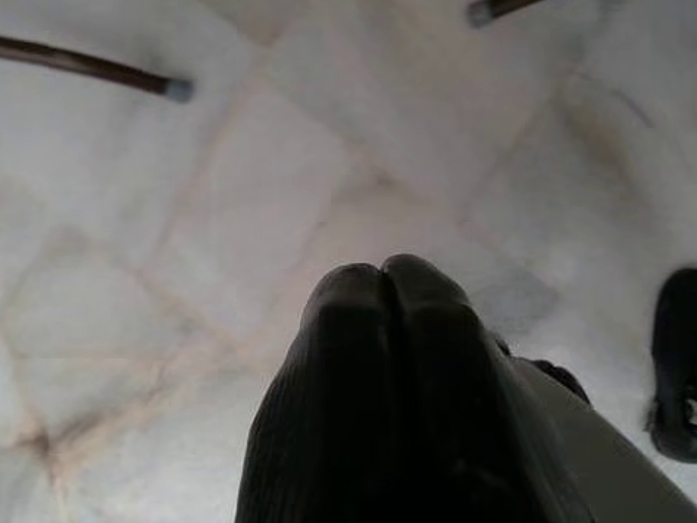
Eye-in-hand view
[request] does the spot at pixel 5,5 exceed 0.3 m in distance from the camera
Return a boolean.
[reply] true
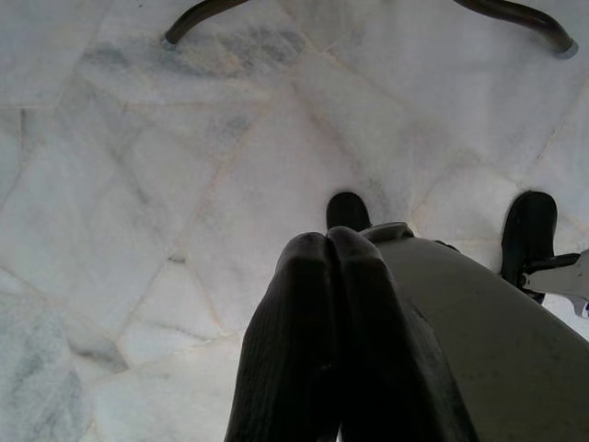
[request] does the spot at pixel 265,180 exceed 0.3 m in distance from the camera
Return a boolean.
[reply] true
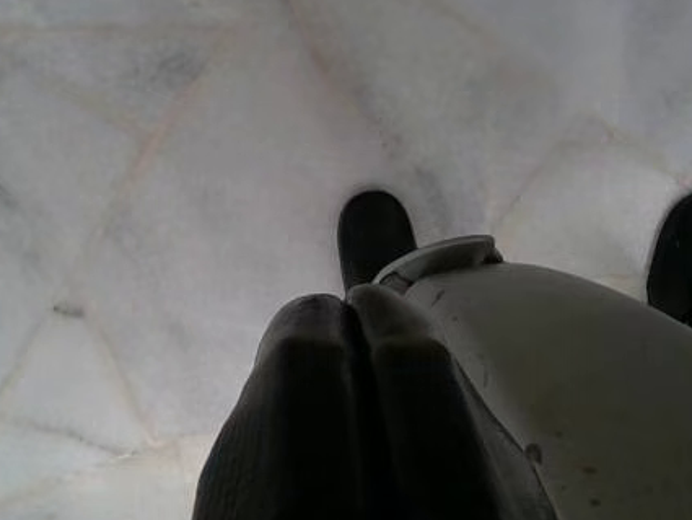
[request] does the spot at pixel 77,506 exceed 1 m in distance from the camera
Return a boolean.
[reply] false
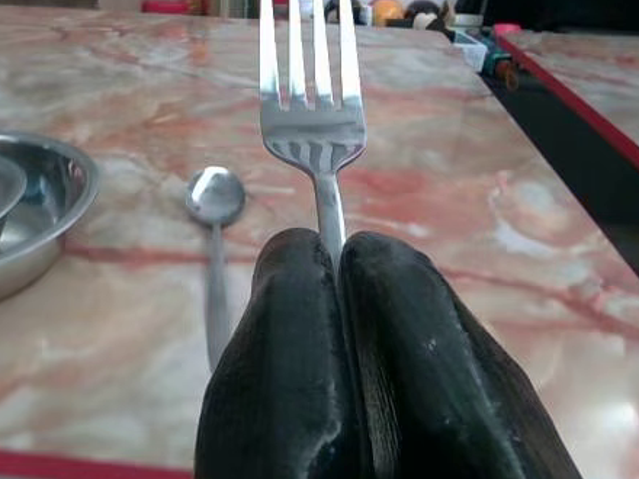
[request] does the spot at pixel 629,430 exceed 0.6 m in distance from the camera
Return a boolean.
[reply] false
